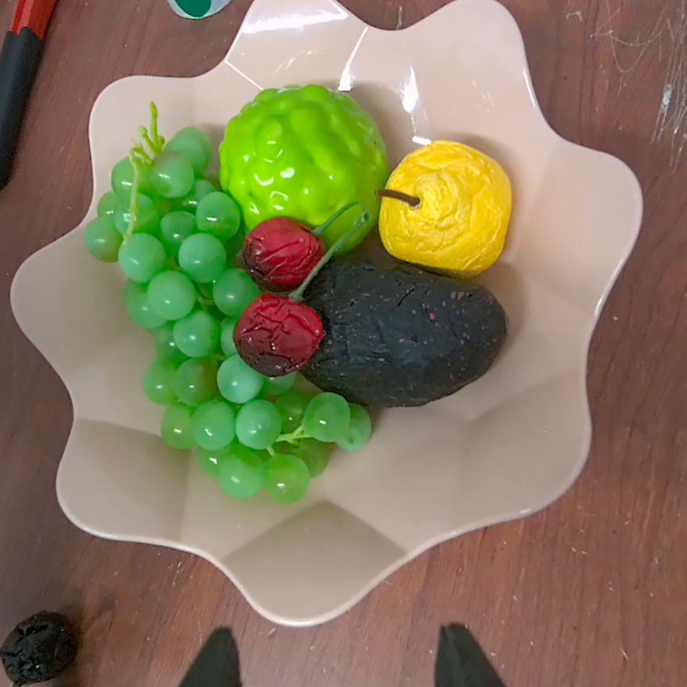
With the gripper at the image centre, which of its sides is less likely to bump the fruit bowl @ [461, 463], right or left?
left
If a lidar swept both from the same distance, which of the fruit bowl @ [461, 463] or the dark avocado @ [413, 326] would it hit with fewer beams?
the dark avocado
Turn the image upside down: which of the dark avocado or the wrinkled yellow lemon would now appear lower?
the wrinkled yellow lemon
